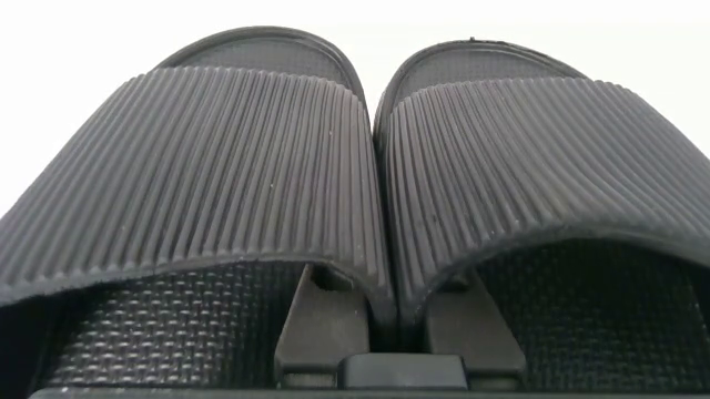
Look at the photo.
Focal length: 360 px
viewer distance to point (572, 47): 26 cm
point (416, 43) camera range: 26 cm
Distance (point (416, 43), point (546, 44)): 9 cm
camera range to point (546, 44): 26 cm
